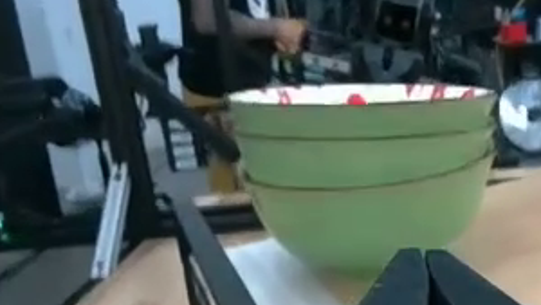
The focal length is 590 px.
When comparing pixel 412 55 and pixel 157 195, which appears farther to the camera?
pixel 157 195

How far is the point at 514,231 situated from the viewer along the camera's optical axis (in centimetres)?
28.9

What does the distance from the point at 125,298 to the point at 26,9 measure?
10.667ft

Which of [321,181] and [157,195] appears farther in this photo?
[157,195]

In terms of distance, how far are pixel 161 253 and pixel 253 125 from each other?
1.855ft

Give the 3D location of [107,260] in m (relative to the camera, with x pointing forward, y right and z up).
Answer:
(0.740, -0.189, -0.130)

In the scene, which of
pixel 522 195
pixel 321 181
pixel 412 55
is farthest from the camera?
pixel 412 55

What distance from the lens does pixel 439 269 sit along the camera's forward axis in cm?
9.0

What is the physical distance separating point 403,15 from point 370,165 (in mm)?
412

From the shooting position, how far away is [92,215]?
3.033ft

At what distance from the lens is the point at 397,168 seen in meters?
0.209

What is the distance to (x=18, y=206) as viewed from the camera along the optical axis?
0.927 m

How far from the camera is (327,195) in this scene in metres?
0.217

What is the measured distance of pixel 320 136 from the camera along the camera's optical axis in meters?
0.212

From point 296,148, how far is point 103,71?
600 millimetres

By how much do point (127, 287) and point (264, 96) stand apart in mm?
450

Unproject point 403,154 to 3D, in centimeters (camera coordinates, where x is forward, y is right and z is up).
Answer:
(20.8, 4.8, -0.1)

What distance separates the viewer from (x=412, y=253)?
0.098 m

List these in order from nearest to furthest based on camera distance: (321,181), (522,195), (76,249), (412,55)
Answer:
(321,181)
(522,195)
(412,55)
(76,249)

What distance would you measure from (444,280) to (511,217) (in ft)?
0.820

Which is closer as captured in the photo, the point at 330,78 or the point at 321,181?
the point at 321,181

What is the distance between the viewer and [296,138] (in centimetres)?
21.7

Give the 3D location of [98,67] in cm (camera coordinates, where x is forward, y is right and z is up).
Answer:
(77.1, -20.4, 10.2)
